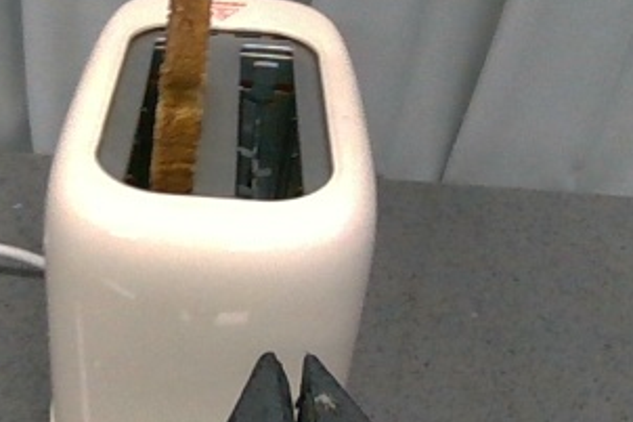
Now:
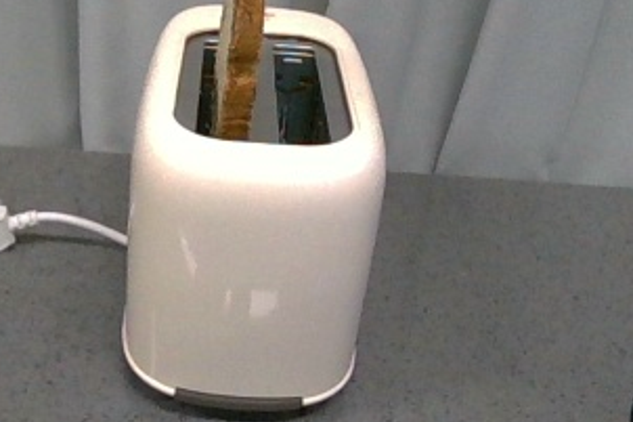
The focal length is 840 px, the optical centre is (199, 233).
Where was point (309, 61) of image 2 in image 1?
[285, 66]
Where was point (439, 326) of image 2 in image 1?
[443, 386]
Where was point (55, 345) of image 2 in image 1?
out of view
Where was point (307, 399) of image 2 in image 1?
out of view
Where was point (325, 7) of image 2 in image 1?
out of view
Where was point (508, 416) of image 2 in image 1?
out of view
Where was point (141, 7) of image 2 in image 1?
out of view
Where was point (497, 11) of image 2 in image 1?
out of view
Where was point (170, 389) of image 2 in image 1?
out of view
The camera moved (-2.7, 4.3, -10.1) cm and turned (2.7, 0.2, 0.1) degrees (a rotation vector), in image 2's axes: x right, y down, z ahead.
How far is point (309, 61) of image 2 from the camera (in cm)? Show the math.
Same point in image 1: (285, 66)
Lens distortion: small
Without the rotation = (285, 66) rotated by (-2.7, -0.2, -0.1) degrees = (281, 107)
Shift in y = 107 - 61 = 46 px
Pixels from centre = 107 - 233 = -126 px
Depth = (focal length × move down - pixels from centre × move ahead) / shift = (840 × 4.3 - (-126) × (-10.1)) / 46 = (3612 - 1272.6) / 46 = 2339.4 / 46 = 50.9 cm
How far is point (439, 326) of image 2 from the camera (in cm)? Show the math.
Same point in image 1: (443, 386)
Lens distortion: small
Without the rotation = (443, 386) rotated by (-2.7, -0.2, -0.1) degrees = (442, 427)
Shift in y = 427 - 326 = 101 px
Pixels from centre = 427 - 233 = 194 px
Depth = (focal length × move down - pixels from centre × move ahead) / shift = (840 × 4.3 - 194 × (-10.1)) / 101 = (3612 - (-1959.4)) / 101 = 5571.4 / 101 = 55.2 cm
